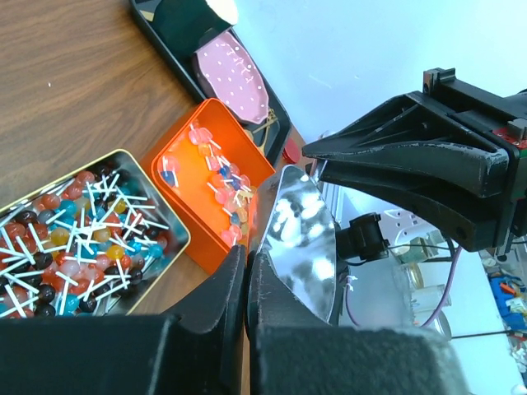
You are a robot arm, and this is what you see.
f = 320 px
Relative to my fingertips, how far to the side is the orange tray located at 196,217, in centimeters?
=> Left by 6.8 cm.
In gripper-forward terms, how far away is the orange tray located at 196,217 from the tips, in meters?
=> 0.134 m.
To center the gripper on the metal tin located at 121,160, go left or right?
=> Left.
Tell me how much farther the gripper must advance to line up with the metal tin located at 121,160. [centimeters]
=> 15.4 cm.
